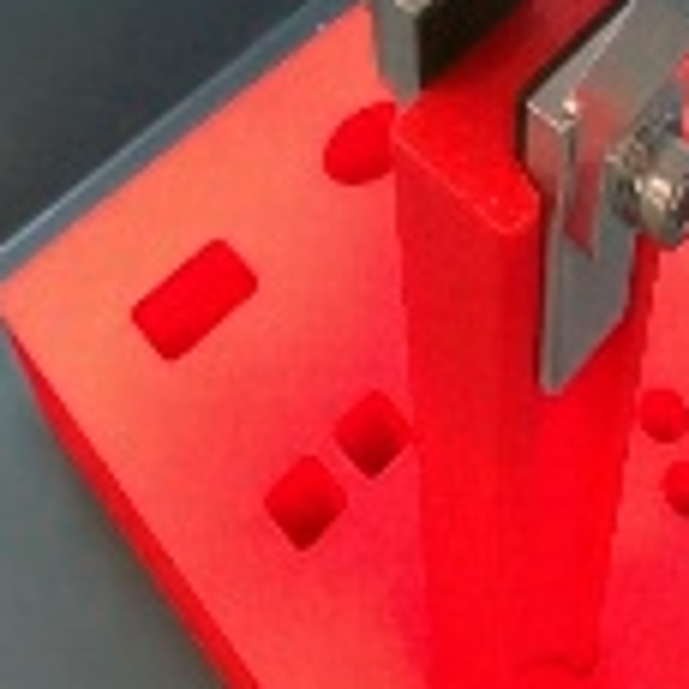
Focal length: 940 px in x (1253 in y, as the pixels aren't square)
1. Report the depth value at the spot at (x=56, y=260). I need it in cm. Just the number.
31.3
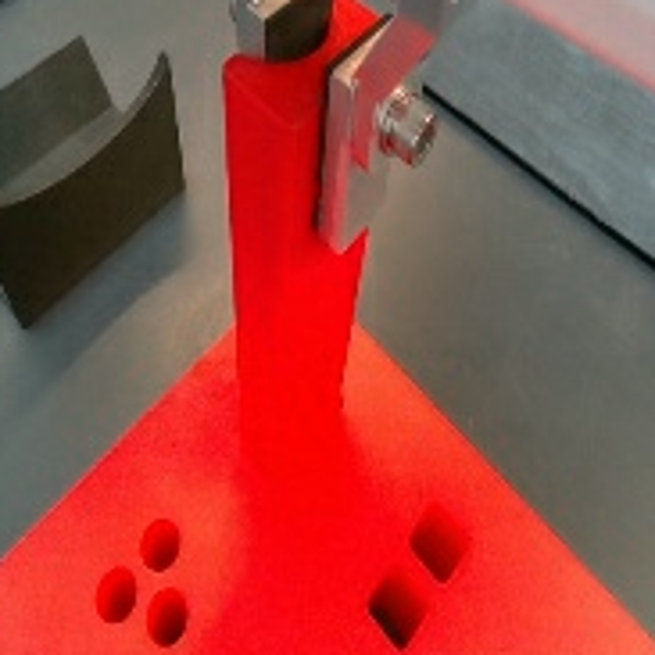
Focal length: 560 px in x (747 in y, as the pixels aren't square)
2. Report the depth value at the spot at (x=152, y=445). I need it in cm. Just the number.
22.6
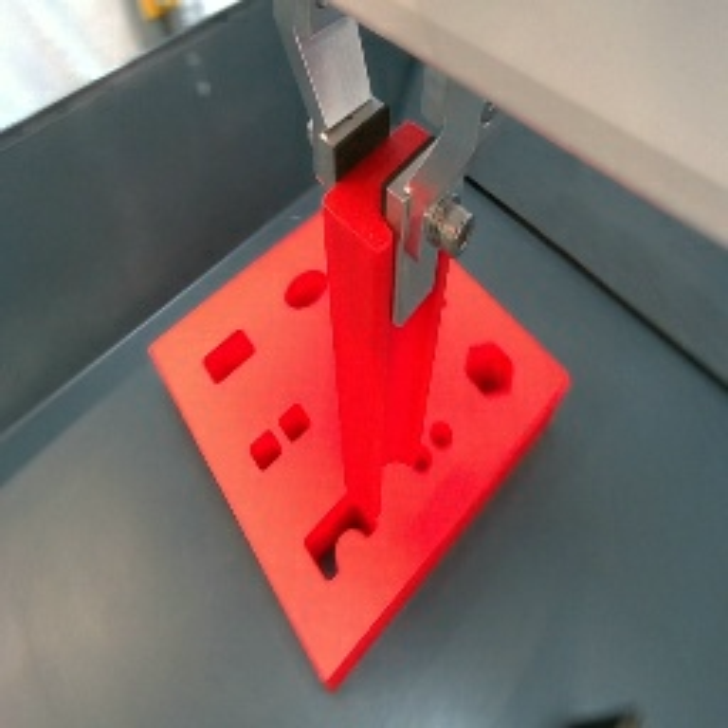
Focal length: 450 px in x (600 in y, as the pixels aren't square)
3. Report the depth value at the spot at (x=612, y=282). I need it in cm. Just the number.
41.0
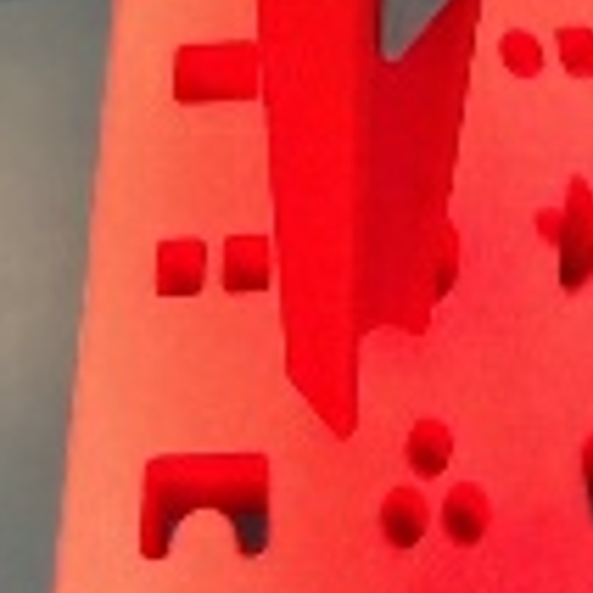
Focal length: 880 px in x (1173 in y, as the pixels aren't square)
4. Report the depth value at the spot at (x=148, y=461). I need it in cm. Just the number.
30.2
